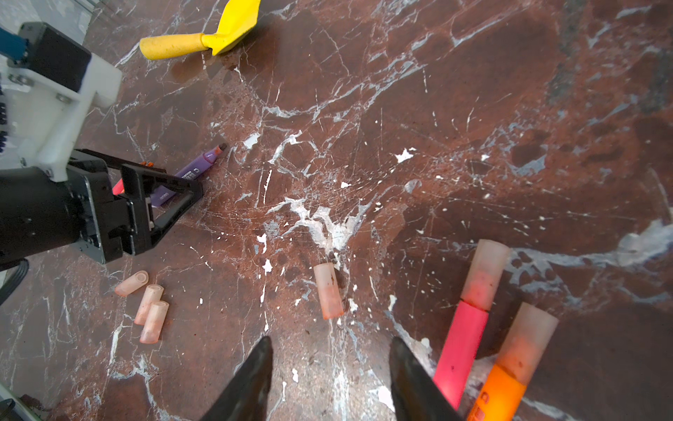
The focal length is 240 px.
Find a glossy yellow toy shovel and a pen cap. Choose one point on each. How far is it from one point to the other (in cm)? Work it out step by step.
Glossy yellow toy shovel: pixel (237, 21), depth ~ 28.1 cm
Pen cap: pixel (529, 335), depth ~ 12.4 cm
Offset in the image plane ~ 34.7 cm
Depth offset = 28.1 - 12.4 = 15.7 cm
Total distance = sqrt(offset in the image plane**2 + depth offset**2) = sqrt(34.7**2 + 15.7**2) = 38.1 cm
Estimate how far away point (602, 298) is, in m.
0.123
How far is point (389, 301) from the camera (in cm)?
16.4
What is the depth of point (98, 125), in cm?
40.9
